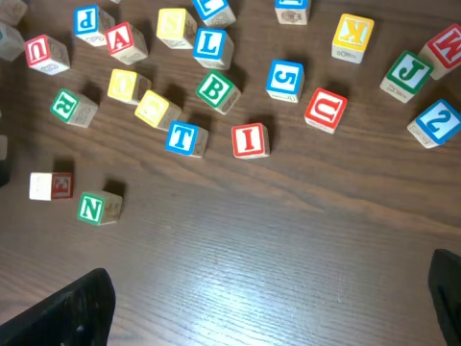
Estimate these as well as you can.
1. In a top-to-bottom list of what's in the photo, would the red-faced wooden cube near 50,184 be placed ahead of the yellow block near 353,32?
no
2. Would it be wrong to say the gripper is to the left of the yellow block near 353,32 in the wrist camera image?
no
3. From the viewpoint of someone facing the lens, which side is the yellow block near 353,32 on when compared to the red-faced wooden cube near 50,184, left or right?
left
